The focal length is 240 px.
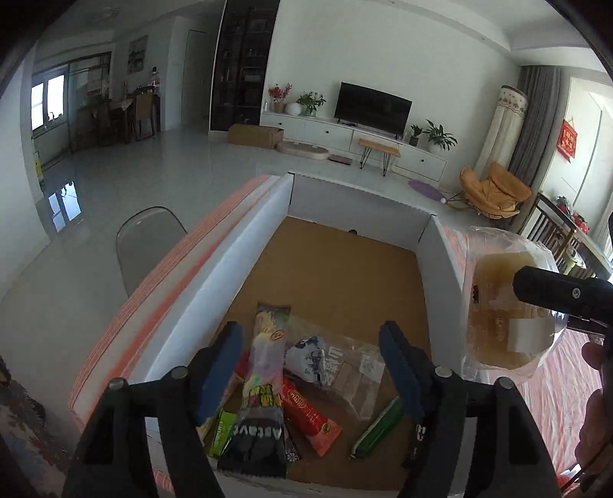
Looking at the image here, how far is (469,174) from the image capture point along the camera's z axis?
1780 millimetres

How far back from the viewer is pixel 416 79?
6.265 ft

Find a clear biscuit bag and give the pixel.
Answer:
(345, 364)

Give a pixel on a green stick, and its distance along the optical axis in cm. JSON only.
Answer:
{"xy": [379, 425], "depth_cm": 19.6}

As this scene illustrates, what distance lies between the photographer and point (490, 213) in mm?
1605

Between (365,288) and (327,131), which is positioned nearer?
(365,288)

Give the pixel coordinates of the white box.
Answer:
[243, 274]

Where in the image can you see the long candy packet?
(264, 368)

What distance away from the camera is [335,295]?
1.074 feet

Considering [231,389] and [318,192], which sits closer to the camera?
[231,389]

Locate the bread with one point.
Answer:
[506, 307]

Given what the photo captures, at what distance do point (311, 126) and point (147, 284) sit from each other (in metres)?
2.748

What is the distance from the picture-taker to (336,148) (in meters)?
2.537

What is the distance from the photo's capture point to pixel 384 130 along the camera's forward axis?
7.902 ft

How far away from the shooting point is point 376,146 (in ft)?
7.498

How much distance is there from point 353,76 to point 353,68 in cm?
10.6

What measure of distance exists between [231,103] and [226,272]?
3.193 m

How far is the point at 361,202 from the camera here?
1.354 feet

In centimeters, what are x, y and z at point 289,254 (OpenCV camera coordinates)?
(-3.3, -1.4, 37.3)

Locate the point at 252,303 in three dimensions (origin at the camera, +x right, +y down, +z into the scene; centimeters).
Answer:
(-7.3, 5.1, 29.2)

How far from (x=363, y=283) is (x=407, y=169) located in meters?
2.640

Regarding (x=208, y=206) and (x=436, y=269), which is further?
(x=208, y=206)

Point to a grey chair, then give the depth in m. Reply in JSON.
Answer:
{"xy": [149, 238], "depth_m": 0.534}
